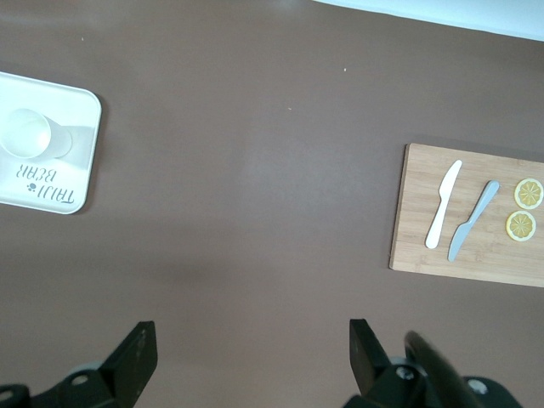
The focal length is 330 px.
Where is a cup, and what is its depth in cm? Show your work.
Location: (29, 135)
Edge pixels: (36, 112), (36, 156)
Span in pixels = 156 − 112 = 44 px
Real span ≈ 7.1 cm
Distance = focal length × real span / span in pixels = 330 × 7.1 / 44 = 53.2 cm
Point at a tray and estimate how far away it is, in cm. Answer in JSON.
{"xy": [46, 184], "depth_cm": 57.4}
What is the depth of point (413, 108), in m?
0.616
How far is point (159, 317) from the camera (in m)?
0.597
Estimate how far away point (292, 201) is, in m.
0.607
